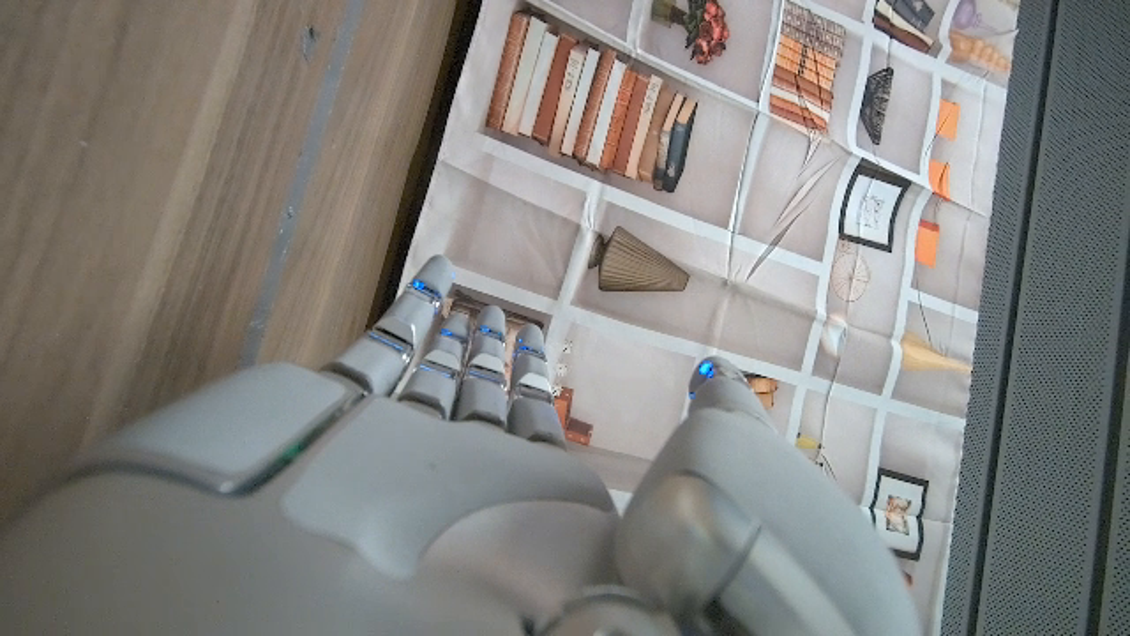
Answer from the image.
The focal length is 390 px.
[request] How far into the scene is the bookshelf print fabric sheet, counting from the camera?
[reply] About 22.0 in
